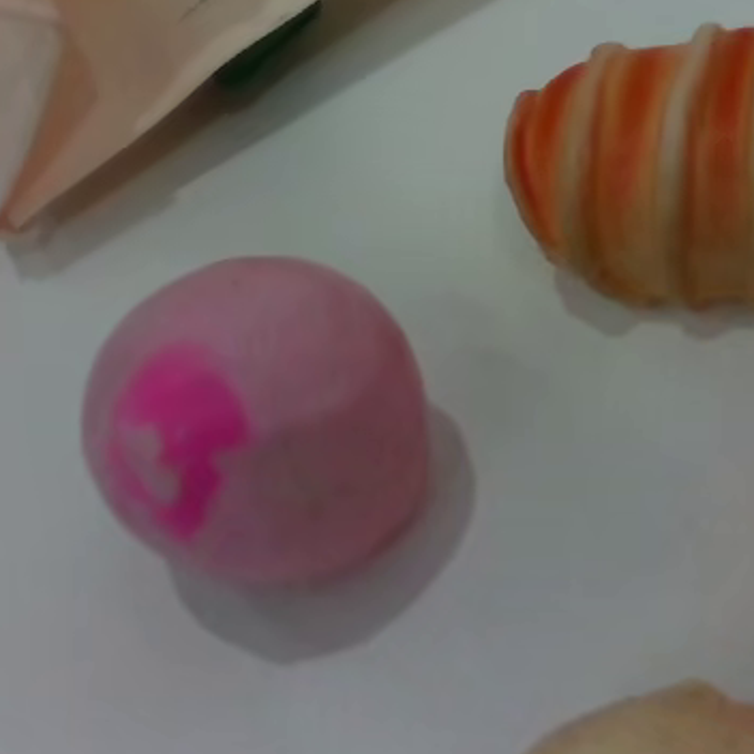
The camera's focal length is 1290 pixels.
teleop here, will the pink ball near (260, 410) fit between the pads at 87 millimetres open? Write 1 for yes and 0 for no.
1
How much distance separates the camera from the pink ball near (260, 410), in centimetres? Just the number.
21.8
